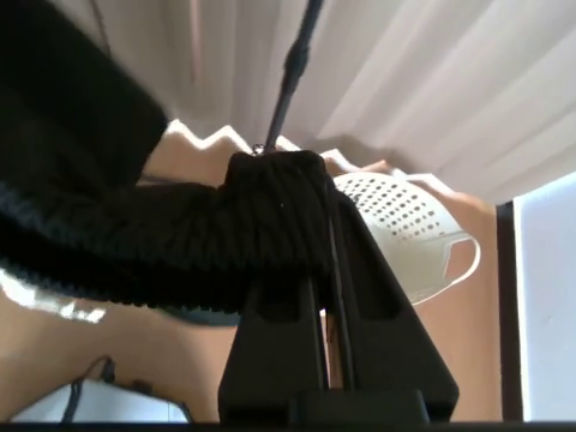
Find the depth of pixel (x=417, y=217).
a) 0.46 m
b) 0.76 m
c) 1.25 m
d) 2.04 m
-> c)
is pixel (x=251, y=23) more distant from the lens than pixel (x=439, y=337)
a) Yes
b) No
-> b)
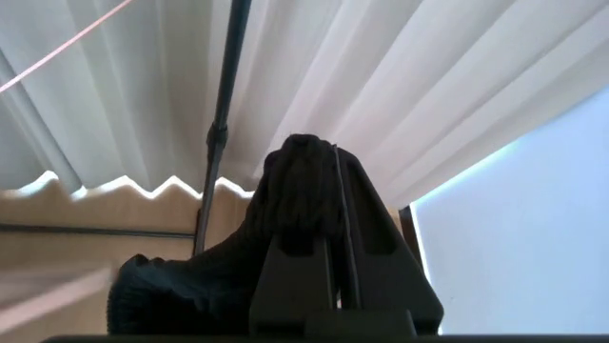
Find the depth of pixel (x=72, y=62).
a) 1.29 m
b) 0.71 m
c) 2.37 m
-> b)
is pixel (x=543, y=272) more distant from the lens than pixel (x=404, y=216)
a) Yes
b) No
-> b)
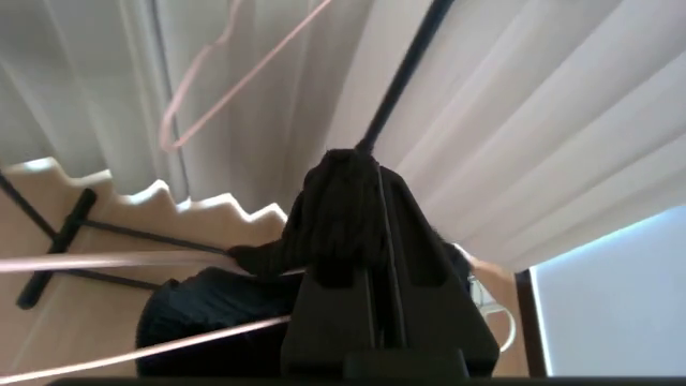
Find the depth of pixel (x=655, y=233).
a) 1.05 m
b) 1.98 m
-> a)
is pixel (x=526, y=221) more distant from the lens than pixel (x=407, y=17)
a) No
b) Yes
-> b)
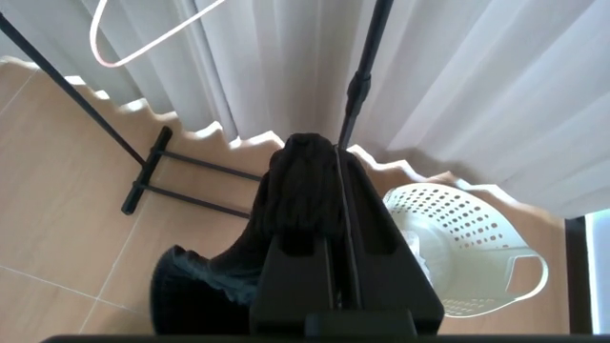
Find the depth of pixel (x=77, y=156).
a) 1.96 m
b) 2.87 m
c) 1.34 m
-> c)
is pixel (x=200, y=157) more distant from the lens than pixel (x=451, y=279)
a) Yes
b) No
-> a)
